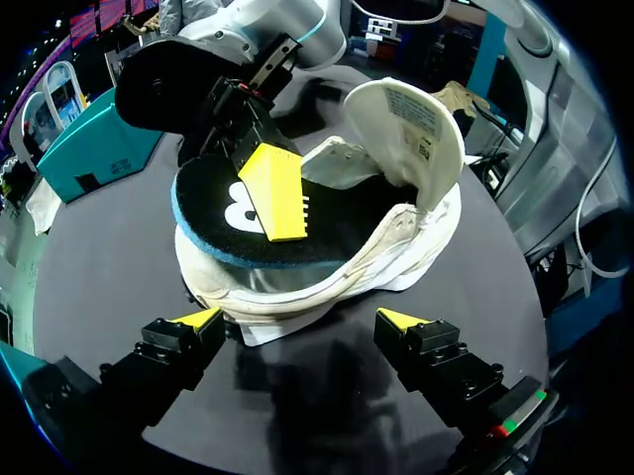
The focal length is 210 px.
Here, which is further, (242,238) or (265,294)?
(265,294)

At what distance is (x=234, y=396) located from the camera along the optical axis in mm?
134

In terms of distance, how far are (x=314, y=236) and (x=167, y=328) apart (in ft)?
0.254

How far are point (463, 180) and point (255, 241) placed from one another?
15.08 inches

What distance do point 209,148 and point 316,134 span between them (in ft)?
0.803

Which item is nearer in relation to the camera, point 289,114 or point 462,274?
point 462,274

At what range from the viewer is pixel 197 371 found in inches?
2.55

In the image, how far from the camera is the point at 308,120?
0.348 metres

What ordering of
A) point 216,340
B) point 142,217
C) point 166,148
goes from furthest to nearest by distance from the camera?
point 166,148
point 142,217
point 216,340

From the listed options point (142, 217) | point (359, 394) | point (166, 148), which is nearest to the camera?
point (359, 394)

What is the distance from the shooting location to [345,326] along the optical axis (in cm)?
17.4

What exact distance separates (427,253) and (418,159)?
93 millimetres

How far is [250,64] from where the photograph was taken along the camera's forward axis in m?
0.097

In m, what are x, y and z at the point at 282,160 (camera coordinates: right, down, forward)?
(-0.011, -0.032, 0.085)

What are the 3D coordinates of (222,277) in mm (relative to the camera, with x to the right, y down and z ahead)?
(-40, 19, 89)

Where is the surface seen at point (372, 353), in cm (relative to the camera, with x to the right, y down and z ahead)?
(5.7, 10.5, 16.1)

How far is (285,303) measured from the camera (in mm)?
102

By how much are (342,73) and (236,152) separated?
2.373ft

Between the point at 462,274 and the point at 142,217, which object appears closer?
the point at 462,274

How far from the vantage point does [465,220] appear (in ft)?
0.807

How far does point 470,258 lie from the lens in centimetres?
21.3

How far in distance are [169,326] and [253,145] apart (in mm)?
83

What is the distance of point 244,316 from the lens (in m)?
0.106
